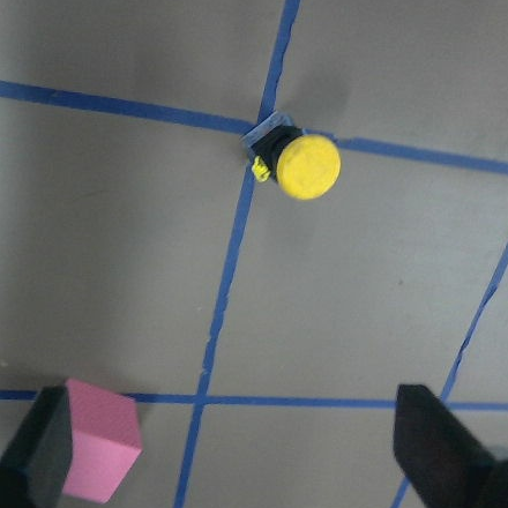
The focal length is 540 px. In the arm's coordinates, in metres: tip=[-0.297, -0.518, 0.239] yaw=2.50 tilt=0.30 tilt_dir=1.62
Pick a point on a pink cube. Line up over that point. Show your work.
Pink cube: at (107, 443)
Spot straight below the gripper: (149, 176)
Error right in the picture ~ -0.046 m
Error up in the picture ~ -0.183 m
Picture right, in the arm's axes = (cos(yaw), sin(yaw)) = (cos(2.50), sin(2.50)) = (-0.801, 0.598)
Picture up, in the arm's axes = (-sin(yaw), cos(yaw)) = (-0.598, -0.801)
Move = error right * picture right + error up * picture up = -0.046 * (-0.801, 0.598) + (-0.183) * (-0.598, -0.801) = (0.146, 0.119) m
New position = tip + move = (-0.297, -0.518) + (0.146, 0.119) = (-0.151, -0.399) m
Distance to move = sqrt(0.146**2 + 0.119**2) = 0.188 m
Already lined up (within 0.02 m)? 0.188 >= 0.02, so no
